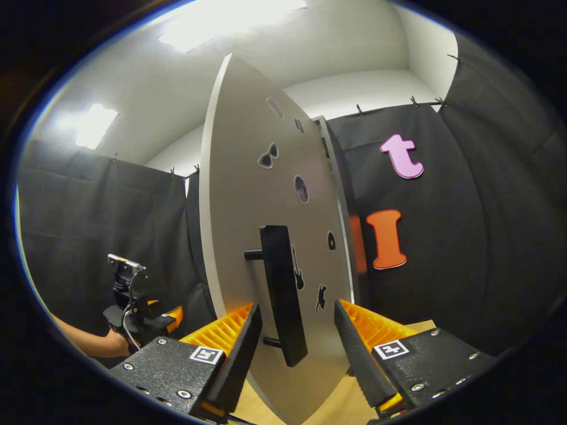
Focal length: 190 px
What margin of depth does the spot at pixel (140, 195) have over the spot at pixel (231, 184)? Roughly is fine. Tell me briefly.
0.90 metres, approximately.
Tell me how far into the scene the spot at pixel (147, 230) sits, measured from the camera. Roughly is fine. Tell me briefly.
Estimated at 1.09 metres.
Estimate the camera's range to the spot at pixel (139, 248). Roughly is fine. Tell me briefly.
The camera is 1.03 metres from the spot at pixel (139, 248).
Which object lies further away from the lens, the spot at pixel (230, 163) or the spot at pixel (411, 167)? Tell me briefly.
The more distant is the spot at pixel (411, 167).
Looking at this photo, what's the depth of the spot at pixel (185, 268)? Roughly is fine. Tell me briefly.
Roughly 1.06 metres from the viewpoint.
